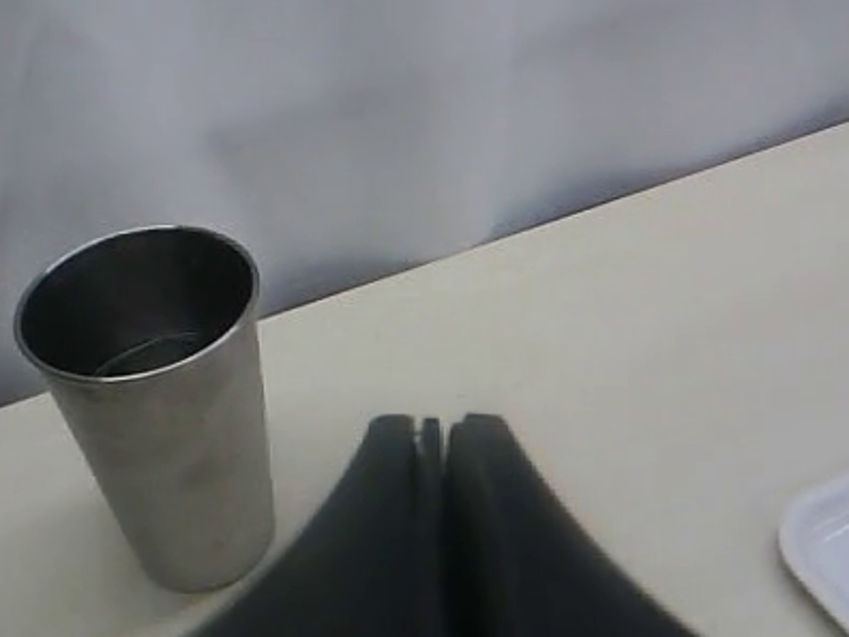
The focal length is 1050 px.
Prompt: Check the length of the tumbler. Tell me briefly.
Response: It comes to about 15.1 cm.

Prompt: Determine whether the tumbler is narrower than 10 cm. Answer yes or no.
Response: Yes.

